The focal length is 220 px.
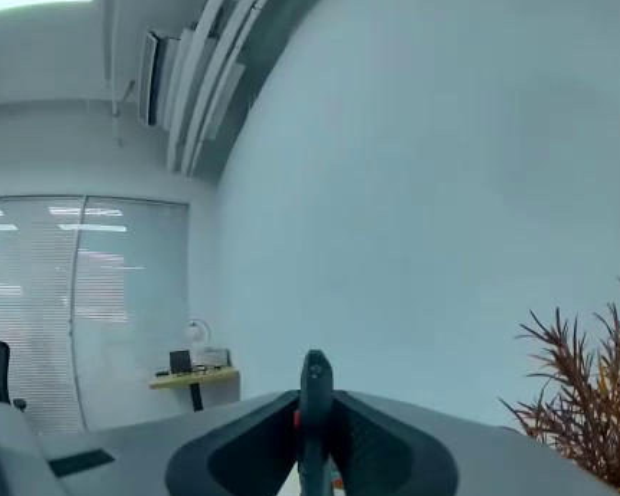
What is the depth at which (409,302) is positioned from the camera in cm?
40.1

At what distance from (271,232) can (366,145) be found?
60.0cm

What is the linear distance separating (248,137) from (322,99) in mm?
1012

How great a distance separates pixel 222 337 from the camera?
5.846 feet

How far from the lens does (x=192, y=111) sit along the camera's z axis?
1704 millimetres

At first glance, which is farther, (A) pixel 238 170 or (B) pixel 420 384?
(A) pixel 238 170

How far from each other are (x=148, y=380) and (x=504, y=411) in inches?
88.86

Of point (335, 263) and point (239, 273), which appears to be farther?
point (239, 273)

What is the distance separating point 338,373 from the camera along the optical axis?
0.54m

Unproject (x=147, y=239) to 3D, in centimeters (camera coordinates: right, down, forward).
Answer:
(-157.3, -12.9, 185.8)

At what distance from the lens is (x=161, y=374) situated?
127.8cm

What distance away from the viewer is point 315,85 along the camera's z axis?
2.679 feet

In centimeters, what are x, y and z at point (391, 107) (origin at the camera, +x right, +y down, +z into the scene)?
(19.8, -35.8, 48.7)

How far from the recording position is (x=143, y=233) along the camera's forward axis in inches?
73.03

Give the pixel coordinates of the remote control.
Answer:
(315, 469)

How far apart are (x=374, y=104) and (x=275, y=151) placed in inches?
25.46

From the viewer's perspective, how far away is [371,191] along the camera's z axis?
1.710ft

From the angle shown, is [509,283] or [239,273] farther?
[239,273]
